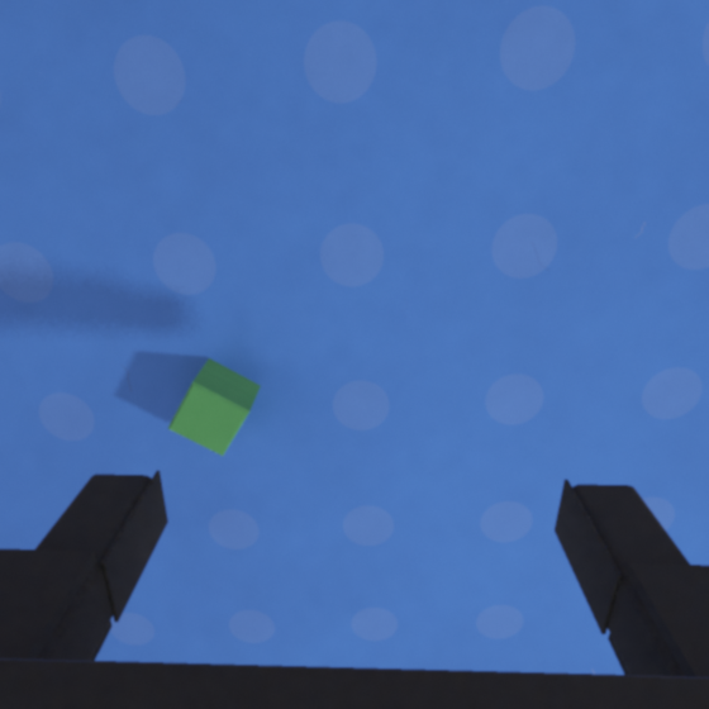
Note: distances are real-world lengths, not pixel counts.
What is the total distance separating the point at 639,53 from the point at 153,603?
0.948ft

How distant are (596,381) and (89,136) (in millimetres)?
196

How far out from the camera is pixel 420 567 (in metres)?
0.238

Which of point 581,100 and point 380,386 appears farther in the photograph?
point 380,386

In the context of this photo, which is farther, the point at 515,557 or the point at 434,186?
the point at 515,557

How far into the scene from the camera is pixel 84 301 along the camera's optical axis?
19.3 centimetres

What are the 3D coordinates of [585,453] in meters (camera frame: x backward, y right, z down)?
(-0.213, 0.092, 0.040)

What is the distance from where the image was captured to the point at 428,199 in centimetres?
17.6

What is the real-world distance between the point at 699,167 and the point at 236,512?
0.213 meters

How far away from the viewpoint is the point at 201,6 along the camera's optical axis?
0.156 m

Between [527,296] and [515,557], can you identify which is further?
[515,557]

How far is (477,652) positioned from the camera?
25.8 centimetres

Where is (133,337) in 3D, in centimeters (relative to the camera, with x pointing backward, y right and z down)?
(-19.8, -8.2, -0.6)

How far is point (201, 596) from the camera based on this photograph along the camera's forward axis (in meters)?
0.249

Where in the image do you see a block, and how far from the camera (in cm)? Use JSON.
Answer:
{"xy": [214, 407], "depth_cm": 18.4}

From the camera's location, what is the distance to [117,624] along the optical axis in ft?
0.844

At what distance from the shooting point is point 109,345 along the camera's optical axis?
200mm

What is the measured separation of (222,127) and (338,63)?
0.135 ft
